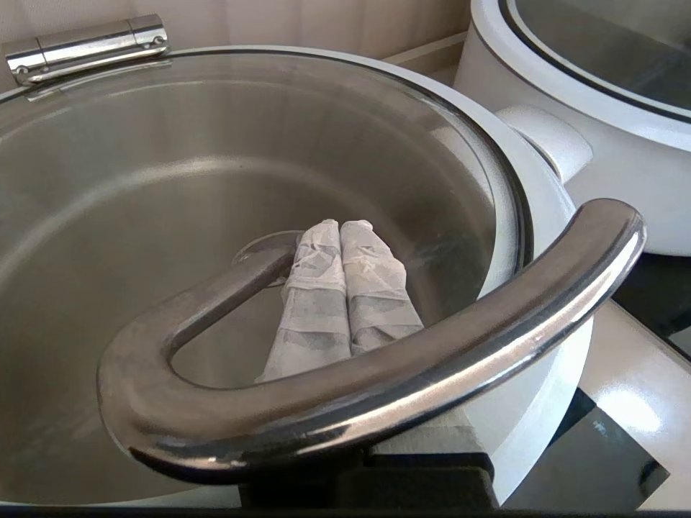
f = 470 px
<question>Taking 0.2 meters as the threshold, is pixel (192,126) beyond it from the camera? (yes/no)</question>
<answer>yes</answer>
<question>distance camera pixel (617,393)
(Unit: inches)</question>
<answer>13.2</answer>
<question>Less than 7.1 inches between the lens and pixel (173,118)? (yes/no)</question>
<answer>no</answer>
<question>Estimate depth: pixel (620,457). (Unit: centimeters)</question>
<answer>30.5</answer>
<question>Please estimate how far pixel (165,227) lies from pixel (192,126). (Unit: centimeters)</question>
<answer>8.1</answer>
